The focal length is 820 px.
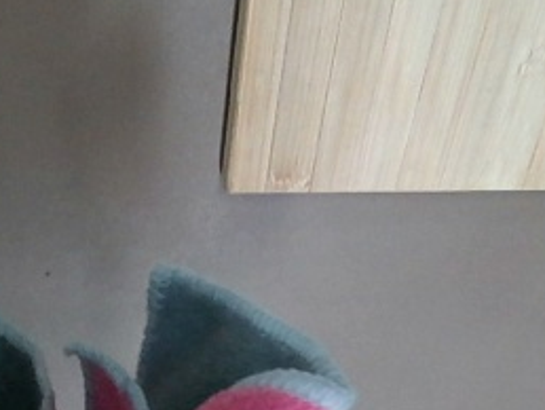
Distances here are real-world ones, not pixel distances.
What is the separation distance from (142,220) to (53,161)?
0.056m

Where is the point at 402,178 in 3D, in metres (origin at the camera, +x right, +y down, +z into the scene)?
(0.064, -0.012, 0.436)

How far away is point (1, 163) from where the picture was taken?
1.247 feet

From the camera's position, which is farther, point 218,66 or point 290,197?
point 290,197

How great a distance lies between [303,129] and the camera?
409 millimetres

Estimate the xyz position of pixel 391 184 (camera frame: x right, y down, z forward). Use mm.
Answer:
(59, -9, 437)

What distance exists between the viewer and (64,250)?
0.412 meters

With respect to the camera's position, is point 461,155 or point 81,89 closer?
point 81,89

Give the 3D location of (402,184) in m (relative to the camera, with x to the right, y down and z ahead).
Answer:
(0.064, -0.009, 0.438)

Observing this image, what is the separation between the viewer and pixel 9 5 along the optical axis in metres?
0.348

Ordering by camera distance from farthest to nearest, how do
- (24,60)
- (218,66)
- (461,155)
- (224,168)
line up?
(461,155), (224,168), (218,66), (24,60)

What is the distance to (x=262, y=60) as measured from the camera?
0.386 m

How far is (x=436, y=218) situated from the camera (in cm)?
45.9

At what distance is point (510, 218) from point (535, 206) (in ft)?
0.046

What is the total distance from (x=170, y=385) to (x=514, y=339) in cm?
33.1

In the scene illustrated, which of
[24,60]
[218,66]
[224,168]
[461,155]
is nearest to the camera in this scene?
[24,60]

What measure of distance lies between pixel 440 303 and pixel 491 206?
0.065 metres

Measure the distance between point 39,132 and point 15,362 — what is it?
0.153 metres

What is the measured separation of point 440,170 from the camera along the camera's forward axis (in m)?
0.439

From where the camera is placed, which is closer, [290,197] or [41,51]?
[41,51]

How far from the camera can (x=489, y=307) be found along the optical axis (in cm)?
50.2

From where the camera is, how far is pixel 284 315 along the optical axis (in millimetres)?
468

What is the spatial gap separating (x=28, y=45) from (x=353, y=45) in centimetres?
14.5
